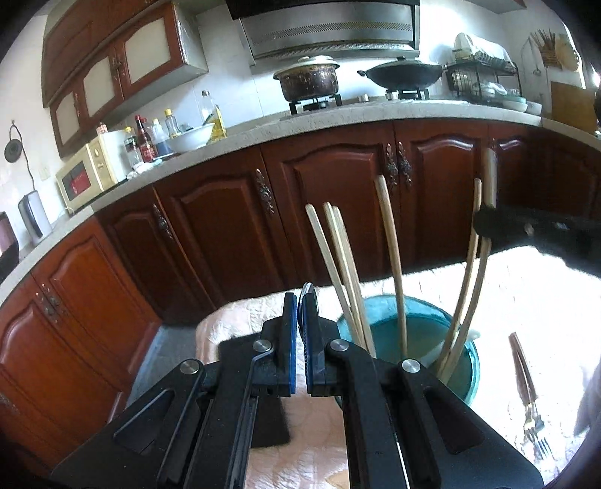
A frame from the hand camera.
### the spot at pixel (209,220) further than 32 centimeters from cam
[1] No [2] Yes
2

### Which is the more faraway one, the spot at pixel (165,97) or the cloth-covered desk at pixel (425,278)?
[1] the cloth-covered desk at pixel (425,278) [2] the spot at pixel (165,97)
2

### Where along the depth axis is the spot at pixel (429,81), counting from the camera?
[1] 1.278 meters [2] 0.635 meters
2

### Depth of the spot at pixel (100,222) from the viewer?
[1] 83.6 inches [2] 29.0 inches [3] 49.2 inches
2

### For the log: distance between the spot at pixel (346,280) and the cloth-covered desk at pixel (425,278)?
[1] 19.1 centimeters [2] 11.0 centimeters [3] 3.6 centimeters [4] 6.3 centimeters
1

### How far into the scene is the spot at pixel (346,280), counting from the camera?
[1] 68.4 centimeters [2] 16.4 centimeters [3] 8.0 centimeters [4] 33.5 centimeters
2

